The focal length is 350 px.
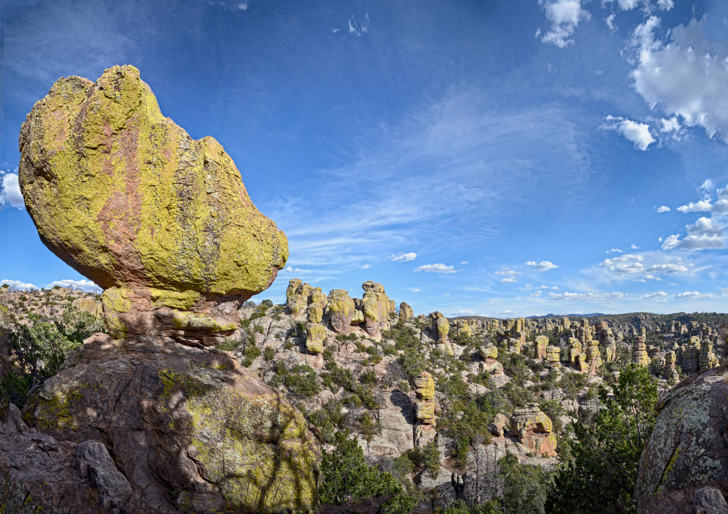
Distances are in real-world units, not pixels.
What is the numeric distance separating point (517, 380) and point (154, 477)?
48.5 metres

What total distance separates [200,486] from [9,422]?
11.8 ft

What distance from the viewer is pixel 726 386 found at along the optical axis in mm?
5473

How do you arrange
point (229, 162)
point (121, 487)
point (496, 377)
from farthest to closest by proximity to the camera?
point (496, 377) > point (229, 162) > point (121, 487)

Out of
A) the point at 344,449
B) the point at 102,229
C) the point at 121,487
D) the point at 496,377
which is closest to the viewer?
the point at 121,487

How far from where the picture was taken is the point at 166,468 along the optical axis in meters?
7.05

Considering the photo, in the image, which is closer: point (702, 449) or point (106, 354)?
point (702, 449)

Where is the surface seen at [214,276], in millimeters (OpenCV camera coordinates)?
(-3634, 469, 8523)

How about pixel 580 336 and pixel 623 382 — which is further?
pixel 580 336

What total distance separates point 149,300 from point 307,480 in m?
5.59

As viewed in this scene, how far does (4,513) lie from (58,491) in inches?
46.5

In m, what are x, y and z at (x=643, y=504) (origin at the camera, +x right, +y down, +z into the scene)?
(4.27, 3.78, 5.36)

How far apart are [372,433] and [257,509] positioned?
26424mm

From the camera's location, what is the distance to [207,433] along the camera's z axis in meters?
7.37

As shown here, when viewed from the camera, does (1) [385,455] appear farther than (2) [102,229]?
Yes

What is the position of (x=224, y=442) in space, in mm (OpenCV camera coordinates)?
(-2940, 3908, 7391)

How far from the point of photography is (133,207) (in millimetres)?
7918

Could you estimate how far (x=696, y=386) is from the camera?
5.90 m

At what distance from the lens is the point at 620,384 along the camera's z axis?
1095 cm

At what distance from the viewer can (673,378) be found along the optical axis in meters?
47.2

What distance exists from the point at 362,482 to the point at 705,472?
958cm

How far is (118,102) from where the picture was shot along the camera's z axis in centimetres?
783

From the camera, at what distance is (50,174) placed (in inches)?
294
